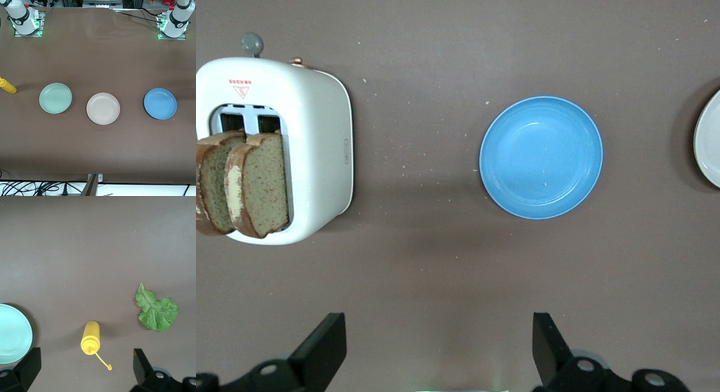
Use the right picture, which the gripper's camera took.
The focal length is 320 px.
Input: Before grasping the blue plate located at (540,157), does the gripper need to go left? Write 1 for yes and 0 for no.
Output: 0
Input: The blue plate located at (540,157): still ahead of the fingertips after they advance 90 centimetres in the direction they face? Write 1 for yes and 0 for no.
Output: 0
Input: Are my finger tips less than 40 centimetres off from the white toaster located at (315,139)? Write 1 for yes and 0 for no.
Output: 1
